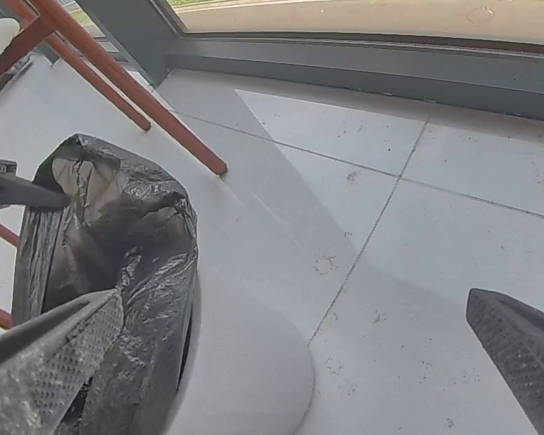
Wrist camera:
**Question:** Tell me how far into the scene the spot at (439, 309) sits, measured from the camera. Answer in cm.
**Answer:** 39.0cm

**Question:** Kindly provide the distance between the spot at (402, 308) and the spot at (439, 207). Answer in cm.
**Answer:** 13.5cm

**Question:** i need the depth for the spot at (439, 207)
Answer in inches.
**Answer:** 17.3in

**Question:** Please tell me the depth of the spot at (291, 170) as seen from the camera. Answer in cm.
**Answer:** 59.3cm

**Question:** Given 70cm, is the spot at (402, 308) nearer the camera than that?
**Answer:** yep

